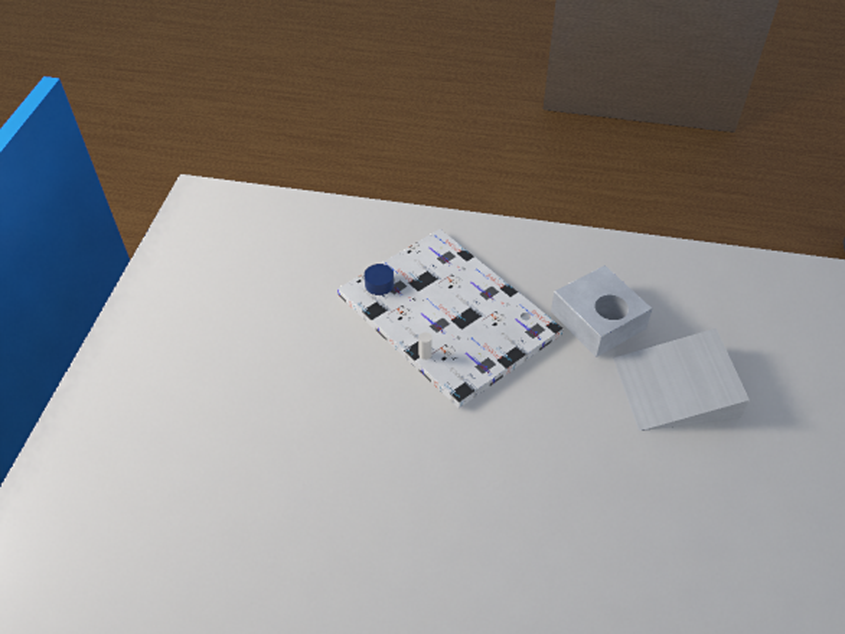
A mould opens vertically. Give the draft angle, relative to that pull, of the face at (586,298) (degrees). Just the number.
89
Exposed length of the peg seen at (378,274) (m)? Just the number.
0.017
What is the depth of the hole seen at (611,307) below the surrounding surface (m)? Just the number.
0.032
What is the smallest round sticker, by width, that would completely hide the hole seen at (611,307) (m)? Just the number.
0.037
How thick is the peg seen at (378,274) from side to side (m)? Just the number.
0.034
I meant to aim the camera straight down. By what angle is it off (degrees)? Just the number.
41
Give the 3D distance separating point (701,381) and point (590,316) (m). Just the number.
0.134
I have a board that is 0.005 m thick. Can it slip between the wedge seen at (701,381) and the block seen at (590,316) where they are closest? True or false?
True.
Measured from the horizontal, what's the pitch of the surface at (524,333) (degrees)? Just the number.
0
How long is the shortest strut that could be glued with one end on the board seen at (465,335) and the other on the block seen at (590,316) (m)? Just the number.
0.010
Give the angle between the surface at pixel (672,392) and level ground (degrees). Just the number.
16
